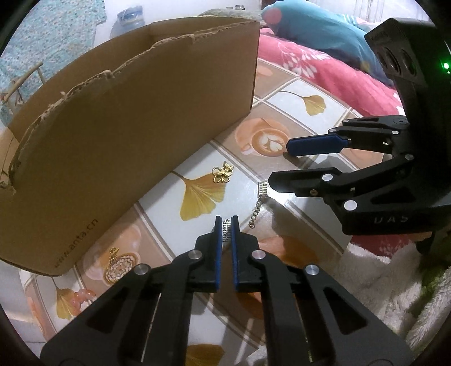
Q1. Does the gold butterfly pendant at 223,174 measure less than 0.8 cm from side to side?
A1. no

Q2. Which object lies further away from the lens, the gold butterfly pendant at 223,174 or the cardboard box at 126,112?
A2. The gold butterfly pendant lies farther out.

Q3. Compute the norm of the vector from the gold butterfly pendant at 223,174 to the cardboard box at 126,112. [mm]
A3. Estimated: 95 mm.

